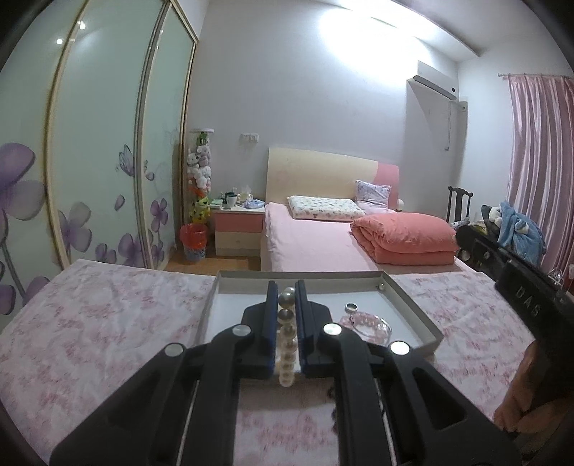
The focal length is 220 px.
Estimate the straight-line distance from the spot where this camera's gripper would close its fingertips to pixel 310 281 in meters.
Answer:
0.272

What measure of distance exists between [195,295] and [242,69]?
2.269 meters

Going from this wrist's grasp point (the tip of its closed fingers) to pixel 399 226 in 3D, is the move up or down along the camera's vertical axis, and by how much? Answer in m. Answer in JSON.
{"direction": "up", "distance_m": 0.079}

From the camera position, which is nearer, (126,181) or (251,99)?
(126,181)

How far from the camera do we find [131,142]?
3.413ft

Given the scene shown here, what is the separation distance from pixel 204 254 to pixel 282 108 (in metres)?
1.611

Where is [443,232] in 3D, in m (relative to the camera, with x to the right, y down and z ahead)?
(1.009, -0.011, 1.161)

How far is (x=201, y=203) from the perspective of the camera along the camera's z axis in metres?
1.937

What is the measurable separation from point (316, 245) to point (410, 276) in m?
0.910

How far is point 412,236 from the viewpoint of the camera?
44.60 inches

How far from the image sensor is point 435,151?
2.248 meters

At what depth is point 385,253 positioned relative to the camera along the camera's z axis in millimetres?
1179

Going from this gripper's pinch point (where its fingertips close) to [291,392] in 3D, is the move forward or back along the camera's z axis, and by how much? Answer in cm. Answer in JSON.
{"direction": "forward", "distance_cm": 6.6}

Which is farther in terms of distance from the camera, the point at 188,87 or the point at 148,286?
the point at 188,87

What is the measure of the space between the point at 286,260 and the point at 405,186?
78.41 inches

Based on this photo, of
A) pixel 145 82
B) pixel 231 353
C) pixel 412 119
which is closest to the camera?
pixel 231 353

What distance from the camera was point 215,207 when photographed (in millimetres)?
1904

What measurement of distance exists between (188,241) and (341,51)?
2.538 metres

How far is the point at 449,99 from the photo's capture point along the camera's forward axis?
6.545ft

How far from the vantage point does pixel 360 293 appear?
15.51 inches

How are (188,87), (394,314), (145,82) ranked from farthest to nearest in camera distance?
(188,87), (145,82), (394,314)

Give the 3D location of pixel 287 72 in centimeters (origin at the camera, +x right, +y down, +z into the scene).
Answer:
(1.3, -163.9, 180.5)

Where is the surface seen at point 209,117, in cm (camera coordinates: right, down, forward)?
(-76.3, -115.2, 187.7)

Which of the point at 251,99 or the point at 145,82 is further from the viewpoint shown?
the point at 251,99

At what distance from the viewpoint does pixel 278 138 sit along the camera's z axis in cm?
204.3

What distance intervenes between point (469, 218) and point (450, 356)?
2.627 metres

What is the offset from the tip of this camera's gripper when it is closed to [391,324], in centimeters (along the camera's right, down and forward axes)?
(17.1, 11.3, 17.9)
